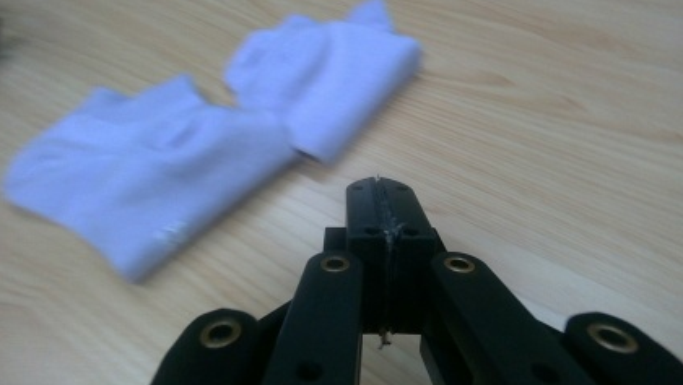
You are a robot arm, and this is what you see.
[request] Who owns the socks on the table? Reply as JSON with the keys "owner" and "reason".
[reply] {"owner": null, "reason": "The photo does not show who the socks belong to."}
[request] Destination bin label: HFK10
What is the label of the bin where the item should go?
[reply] Bin HFK10
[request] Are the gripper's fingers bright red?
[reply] No, the gripper's fingers are black.
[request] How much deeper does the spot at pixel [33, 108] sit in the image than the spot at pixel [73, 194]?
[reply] around 0.035 m
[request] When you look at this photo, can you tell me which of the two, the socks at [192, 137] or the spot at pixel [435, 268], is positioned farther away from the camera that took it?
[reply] the socks at [192, 137]
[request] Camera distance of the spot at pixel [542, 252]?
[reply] around 0.143 m
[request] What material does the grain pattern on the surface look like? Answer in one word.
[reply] Wood
